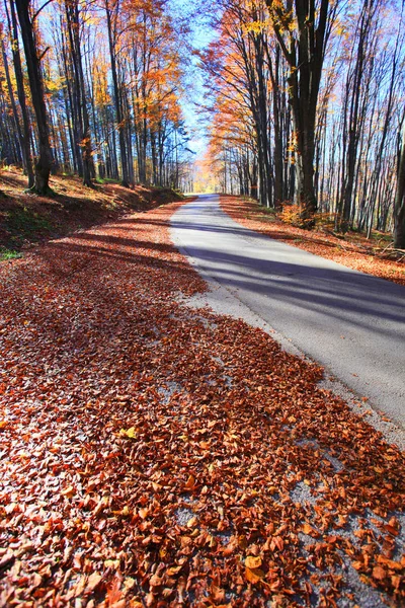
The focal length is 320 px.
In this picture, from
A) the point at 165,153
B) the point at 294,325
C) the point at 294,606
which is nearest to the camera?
the point at 294,606

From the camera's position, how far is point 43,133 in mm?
13102

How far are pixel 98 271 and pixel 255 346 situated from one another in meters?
4.54

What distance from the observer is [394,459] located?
2.29 metres

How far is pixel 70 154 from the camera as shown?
43.2m

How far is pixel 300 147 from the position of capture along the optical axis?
12.5m

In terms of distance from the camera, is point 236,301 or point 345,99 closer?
point 236,301

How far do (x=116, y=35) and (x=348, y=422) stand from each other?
26.8 meters

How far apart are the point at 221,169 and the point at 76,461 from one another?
54.5m

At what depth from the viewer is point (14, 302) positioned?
526 cm

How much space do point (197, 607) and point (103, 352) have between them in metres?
2.69

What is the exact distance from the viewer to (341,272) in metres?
6.84

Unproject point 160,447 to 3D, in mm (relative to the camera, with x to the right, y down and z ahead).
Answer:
(-322, 1099, 2438)

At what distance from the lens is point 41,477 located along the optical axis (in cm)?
218

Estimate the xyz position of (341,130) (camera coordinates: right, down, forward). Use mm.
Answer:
(12749, -15901, 29109)

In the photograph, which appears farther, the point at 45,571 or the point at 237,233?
the point at 237,233

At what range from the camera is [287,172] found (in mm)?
26781

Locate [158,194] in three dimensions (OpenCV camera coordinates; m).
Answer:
(-4.43, -11.06, 32.00)

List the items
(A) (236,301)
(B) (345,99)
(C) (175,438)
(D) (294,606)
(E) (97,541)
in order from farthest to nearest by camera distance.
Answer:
1. (B) (345,99)
2. (A) (236,301)
3. (C) (175,438)
4. (E) (97,541)
5. (D) (294,606)

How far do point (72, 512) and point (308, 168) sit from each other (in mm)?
13426

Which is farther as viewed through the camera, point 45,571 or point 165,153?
point 165,153

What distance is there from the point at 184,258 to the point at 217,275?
1701 millimetres

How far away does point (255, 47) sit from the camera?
61.2 feet
